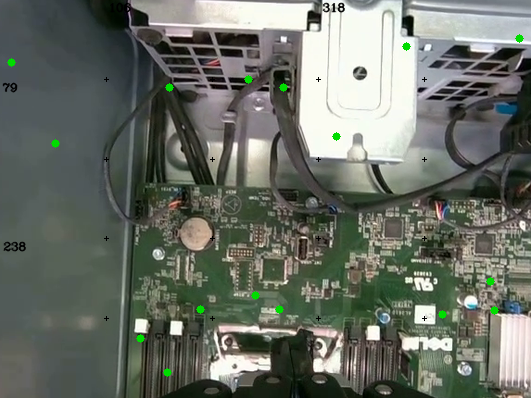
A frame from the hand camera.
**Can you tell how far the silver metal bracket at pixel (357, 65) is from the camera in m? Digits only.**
0.150

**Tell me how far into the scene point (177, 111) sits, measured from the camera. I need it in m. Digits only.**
0.239

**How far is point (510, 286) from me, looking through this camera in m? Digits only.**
0.230

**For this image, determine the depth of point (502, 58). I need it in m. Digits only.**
0.169

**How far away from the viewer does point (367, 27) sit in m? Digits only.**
0.151

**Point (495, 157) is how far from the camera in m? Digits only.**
0.211

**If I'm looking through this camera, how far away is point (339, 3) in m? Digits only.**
0.151

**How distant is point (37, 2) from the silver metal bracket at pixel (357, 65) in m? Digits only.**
0.123

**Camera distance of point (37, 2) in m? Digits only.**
0.133

